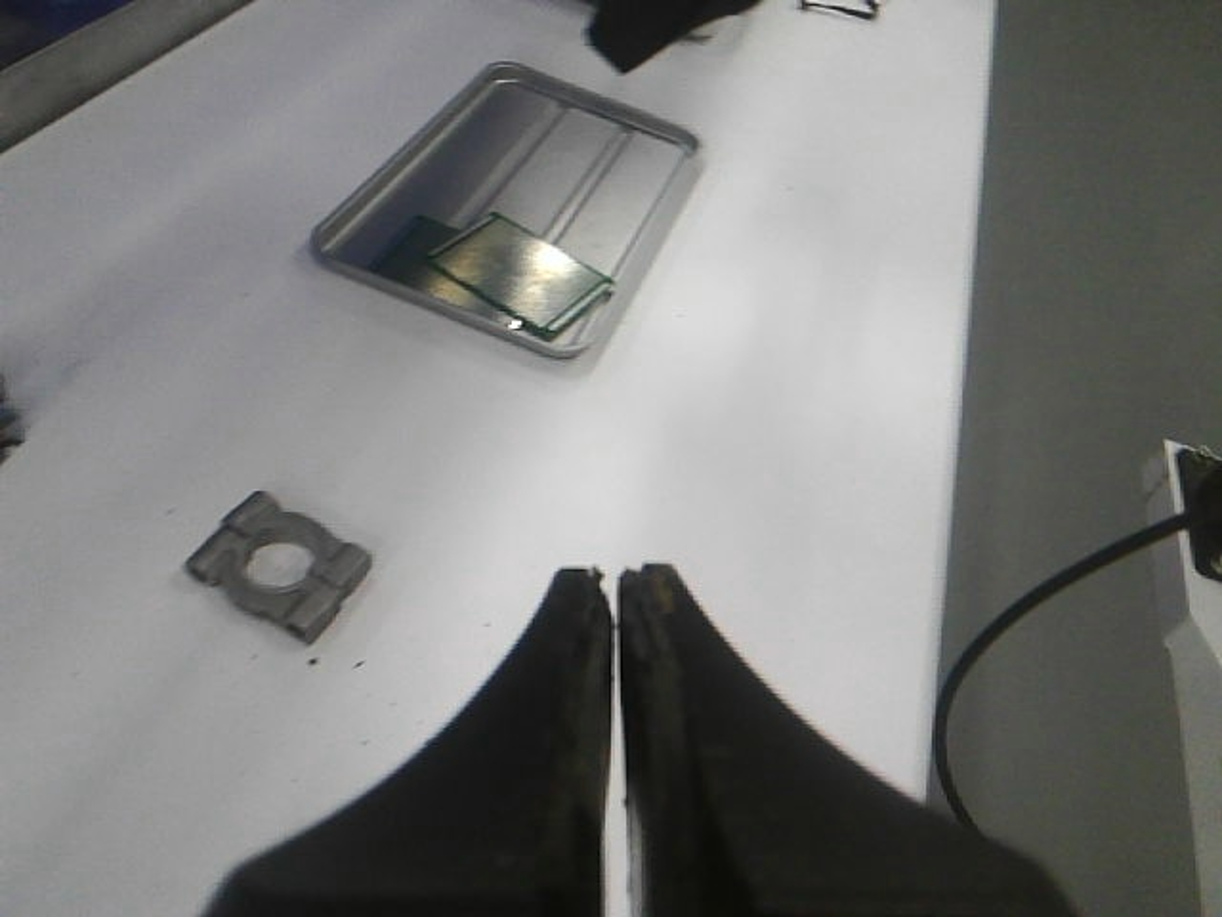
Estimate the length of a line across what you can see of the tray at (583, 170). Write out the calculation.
Physical span ≈ 15.2 cm
Opposite edges: (396, 154), (653, 257)
Span in pixels = √((653 - 396)² + (257 - 154)²) = 277 px
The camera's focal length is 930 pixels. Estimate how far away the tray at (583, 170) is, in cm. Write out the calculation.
Distance = focal length · physical span / span in pixels = 930 · 15.2 / 277 = 51.0 cm
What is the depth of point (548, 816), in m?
0.065
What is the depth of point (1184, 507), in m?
0.448
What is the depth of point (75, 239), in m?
0.434
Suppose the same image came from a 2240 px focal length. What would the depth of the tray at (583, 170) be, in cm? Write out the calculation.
Distance = focal length · physical span / span in pixels = 2240 · 15.2 / 277 = 122.9 cm
